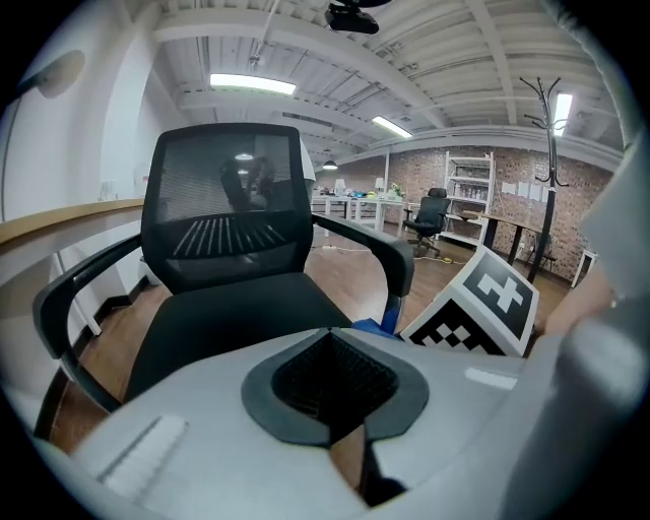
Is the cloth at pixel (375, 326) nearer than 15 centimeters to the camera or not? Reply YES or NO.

NO

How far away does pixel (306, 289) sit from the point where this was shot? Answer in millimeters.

456 millimeters

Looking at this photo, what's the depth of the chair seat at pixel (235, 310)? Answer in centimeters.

34.9 centimeters

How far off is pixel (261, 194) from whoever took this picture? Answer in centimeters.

41.5 centimeters

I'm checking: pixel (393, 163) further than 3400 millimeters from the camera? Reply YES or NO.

YES

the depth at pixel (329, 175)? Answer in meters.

5.762 meters

